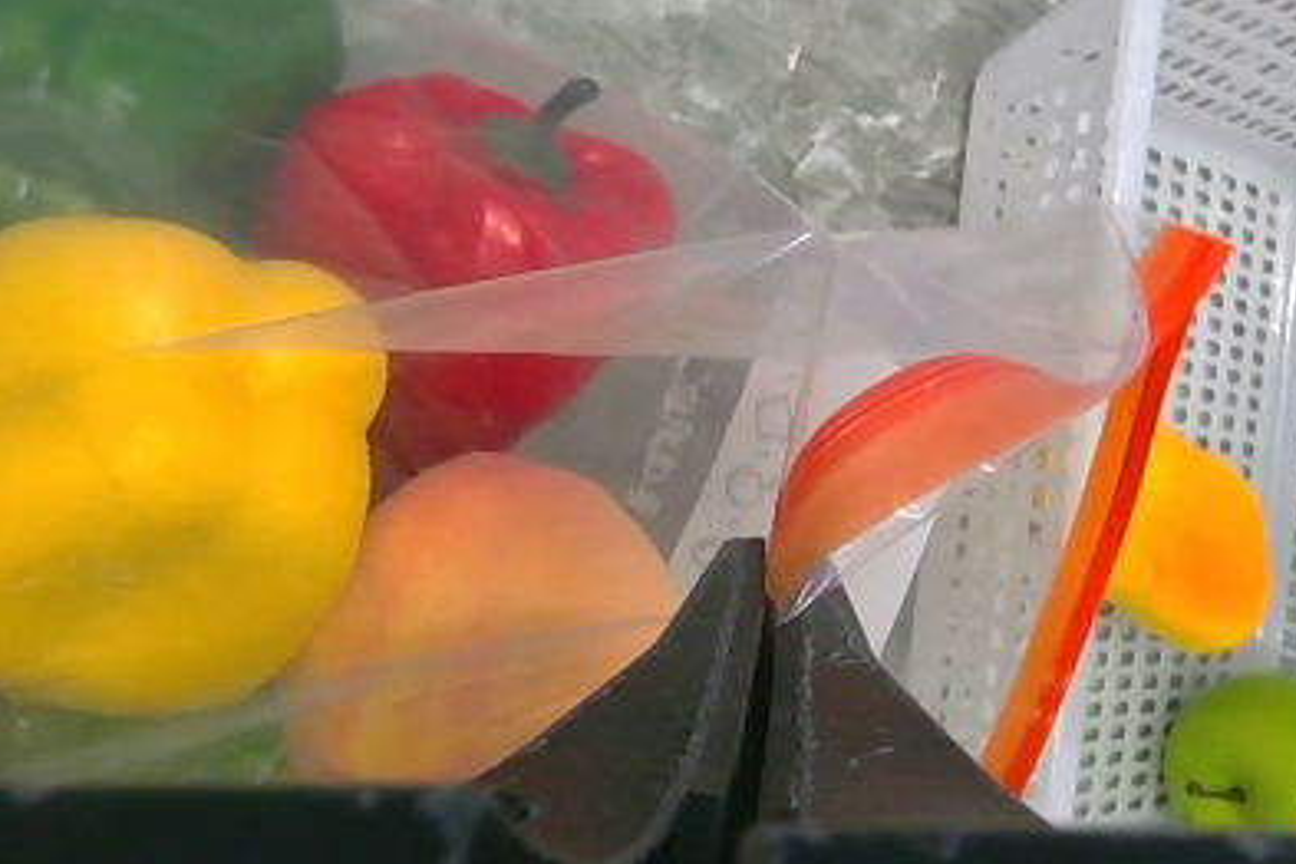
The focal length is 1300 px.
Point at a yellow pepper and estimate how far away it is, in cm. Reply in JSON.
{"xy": [90, 516], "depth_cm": 18.5}
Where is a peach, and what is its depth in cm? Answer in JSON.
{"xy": [506, 588], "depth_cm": 23.0}
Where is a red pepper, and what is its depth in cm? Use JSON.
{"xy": [427, 183], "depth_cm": 25.2}
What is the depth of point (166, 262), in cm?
20.1
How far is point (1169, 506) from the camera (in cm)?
41.6
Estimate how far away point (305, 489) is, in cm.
21.0
